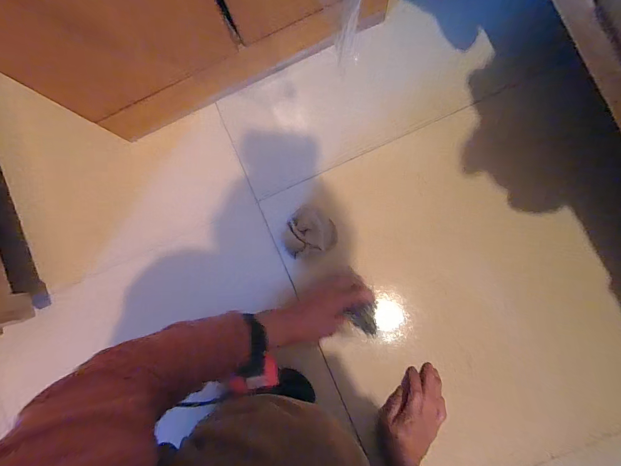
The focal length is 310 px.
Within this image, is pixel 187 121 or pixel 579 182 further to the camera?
pixel 187 121

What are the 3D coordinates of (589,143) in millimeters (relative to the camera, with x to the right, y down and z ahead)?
(400, -128, 449)

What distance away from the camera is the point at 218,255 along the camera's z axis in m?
0.584

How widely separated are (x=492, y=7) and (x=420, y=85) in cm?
17.3

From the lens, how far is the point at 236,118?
590mm

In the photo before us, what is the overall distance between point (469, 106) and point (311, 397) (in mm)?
582

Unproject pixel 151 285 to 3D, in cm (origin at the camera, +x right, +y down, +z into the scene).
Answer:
(-29.0, 9.6, 57.2)

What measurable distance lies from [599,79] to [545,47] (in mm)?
97

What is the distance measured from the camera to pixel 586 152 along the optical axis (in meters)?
0.460

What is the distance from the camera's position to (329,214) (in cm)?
54.9

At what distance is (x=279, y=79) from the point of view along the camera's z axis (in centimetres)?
57.3

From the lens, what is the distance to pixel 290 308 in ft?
1.835

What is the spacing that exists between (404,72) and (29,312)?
0.803 metres

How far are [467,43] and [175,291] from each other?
2.302ft

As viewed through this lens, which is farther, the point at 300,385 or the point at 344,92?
the point at 344,92

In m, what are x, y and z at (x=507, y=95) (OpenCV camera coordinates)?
(0.340, -0.238, 0.541)

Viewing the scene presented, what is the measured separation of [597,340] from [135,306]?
0.904 meters

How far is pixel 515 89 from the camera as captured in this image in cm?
52.5

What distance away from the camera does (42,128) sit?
61.8 cm

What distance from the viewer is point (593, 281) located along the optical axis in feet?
1.951

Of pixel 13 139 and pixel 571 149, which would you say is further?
pixel 13 139
